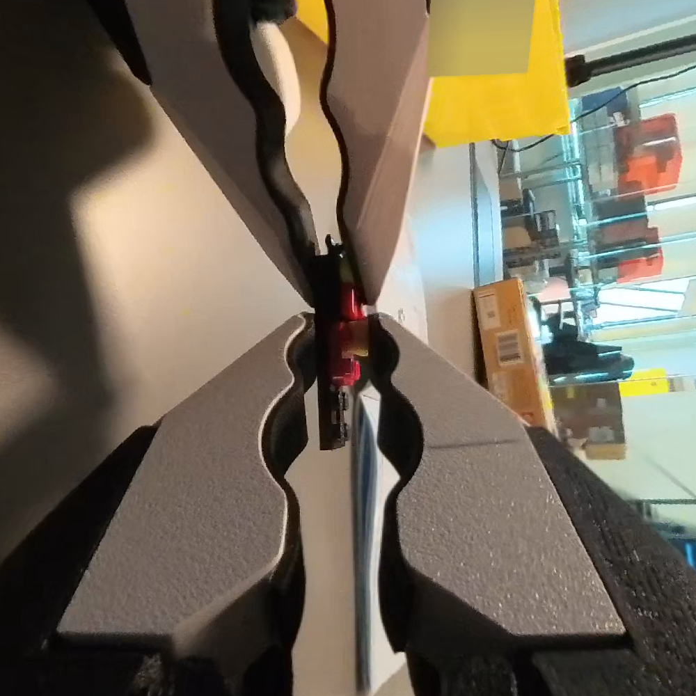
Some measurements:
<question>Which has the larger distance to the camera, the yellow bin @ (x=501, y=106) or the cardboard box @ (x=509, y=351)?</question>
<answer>the cardboard box</answer>
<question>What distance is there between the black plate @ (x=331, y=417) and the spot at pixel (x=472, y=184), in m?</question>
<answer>approximately 0.534 meters</answer>
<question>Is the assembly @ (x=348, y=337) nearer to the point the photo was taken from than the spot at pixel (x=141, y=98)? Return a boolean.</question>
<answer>true</answer>
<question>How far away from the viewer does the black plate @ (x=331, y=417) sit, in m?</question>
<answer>approximately 0.136 meters</answer>
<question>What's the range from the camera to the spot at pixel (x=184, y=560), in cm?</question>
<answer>approximately 7.2 centimeters</answer>
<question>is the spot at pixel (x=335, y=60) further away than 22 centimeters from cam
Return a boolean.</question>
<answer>false</answer>
